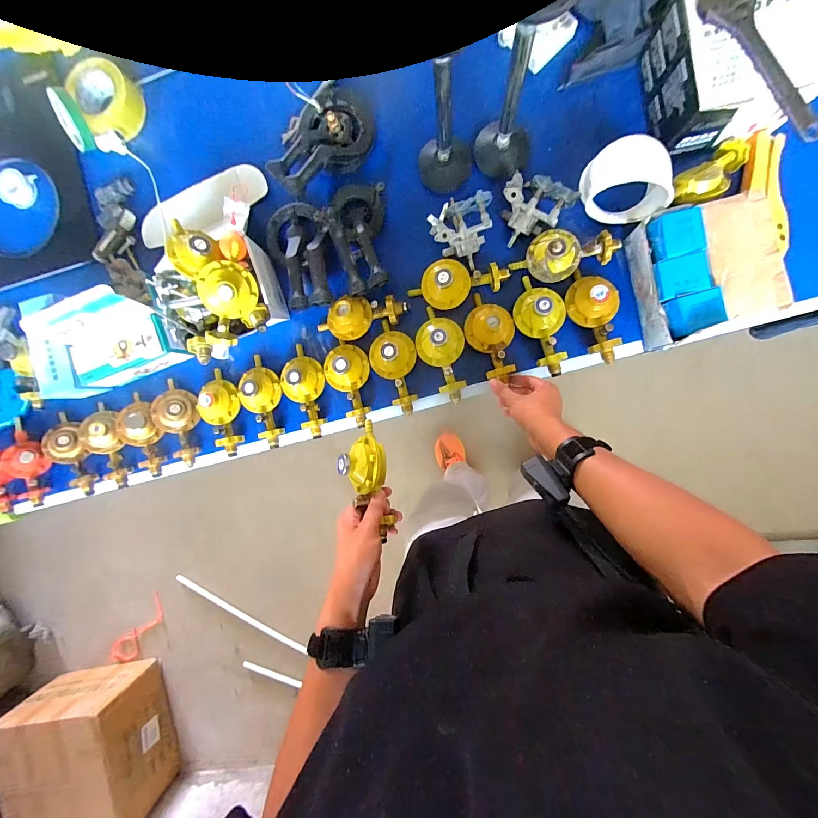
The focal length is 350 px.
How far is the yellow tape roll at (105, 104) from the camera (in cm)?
69.9
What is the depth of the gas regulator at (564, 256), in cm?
58.2
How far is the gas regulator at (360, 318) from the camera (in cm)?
63.6
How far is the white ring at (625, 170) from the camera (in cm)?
57.3
